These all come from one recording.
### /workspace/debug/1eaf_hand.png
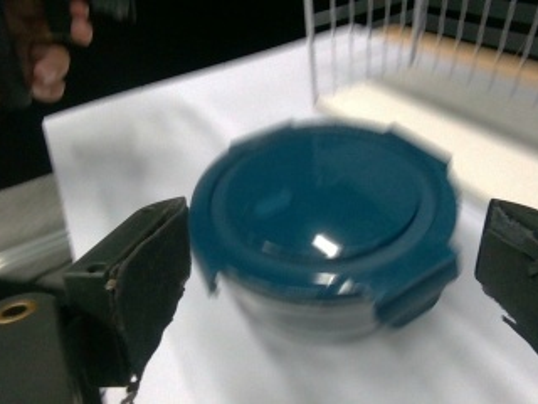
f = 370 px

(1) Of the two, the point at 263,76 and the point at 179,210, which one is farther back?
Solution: The point at 263,76
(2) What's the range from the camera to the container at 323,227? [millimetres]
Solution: Around 178 millimeters
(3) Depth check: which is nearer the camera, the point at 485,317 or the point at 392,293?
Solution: The point at 392,293
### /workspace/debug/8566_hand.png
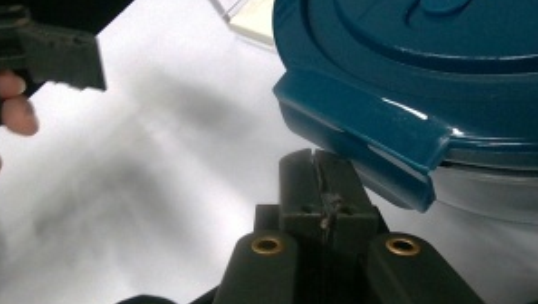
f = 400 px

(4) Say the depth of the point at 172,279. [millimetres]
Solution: Around 193 millimeters
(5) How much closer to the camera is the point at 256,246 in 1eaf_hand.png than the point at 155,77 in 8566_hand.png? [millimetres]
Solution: 142 millimeters
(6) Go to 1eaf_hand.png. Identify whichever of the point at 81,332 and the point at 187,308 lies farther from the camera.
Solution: The point at 187,308
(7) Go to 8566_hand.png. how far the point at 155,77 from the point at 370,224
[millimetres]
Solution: Around 278 millimeters
